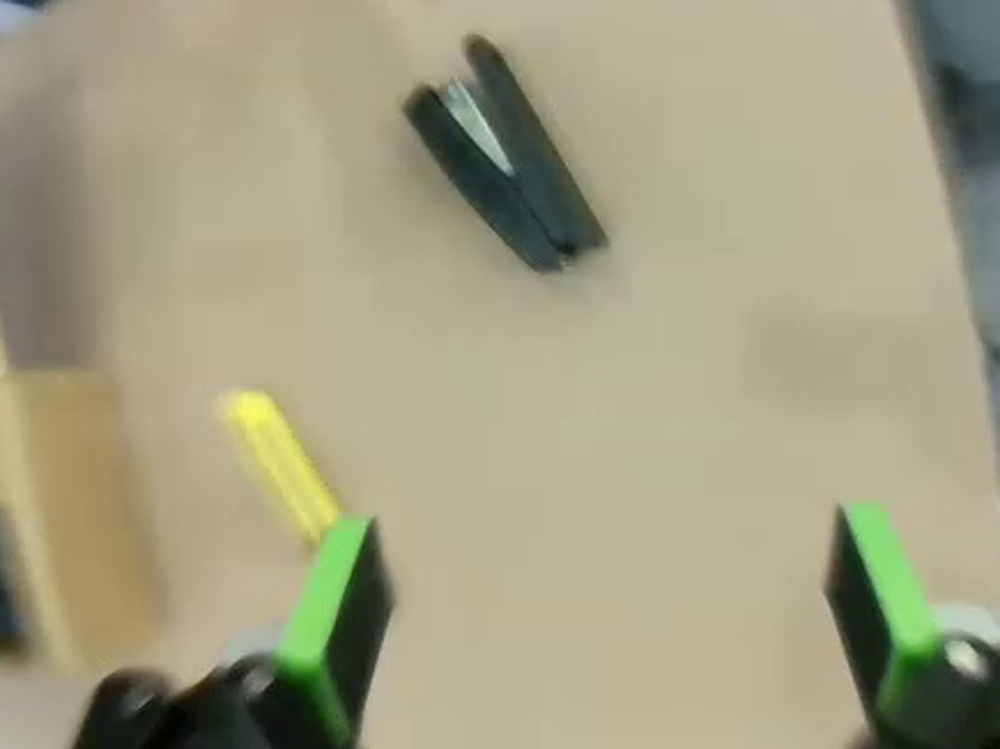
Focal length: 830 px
A grasp on the small black stapler @ 481,129 requires a jaw opening of about 49 mm.
In the real world, the longest dimension of the small black stapler @ 481,129 is about 108 mm.
